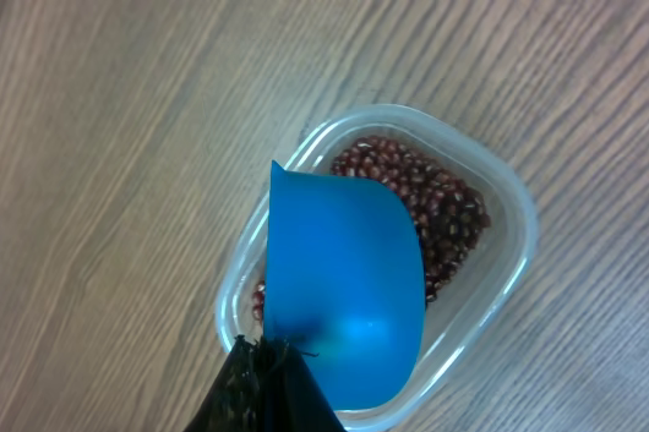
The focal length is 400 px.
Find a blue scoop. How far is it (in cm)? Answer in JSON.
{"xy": [345, 305], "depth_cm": 10.2}
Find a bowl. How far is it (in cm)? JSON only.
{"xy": [468, 305], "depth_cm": 19.1}
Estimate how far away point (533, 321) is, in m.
0.242
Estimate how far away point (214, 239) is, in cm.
28.6
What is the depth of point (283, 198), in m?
0.118
